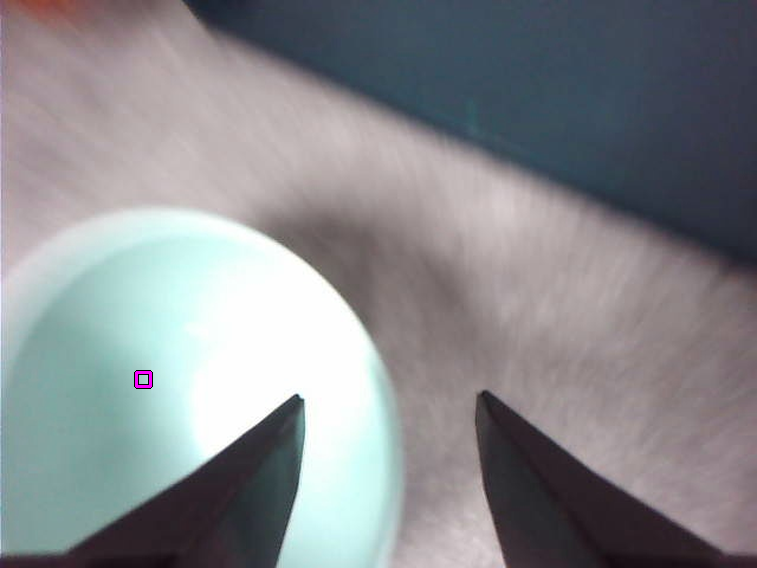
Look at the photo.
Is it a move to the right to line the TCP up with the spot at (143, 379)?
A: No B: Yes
A
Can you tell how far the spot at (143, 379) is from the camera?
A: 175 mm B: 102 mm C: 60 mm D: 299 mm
A
